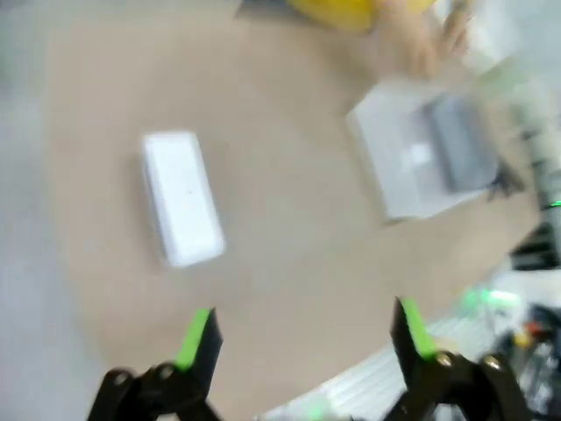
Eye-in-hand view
Q1. Check which of the basket at 394,167 and the white box at 181,197 is farther from the camera.
A1. basket

Q2. Judge whether pixel 254,360 lies more than 200 millimeters away from the camera. (yes/no)
A2. yes

Q3. When you look at this picture and think about how far things are from the camera, which would you say is nearer, pixel 461,174 or pixel 119,125?
A3. pixel 119,125

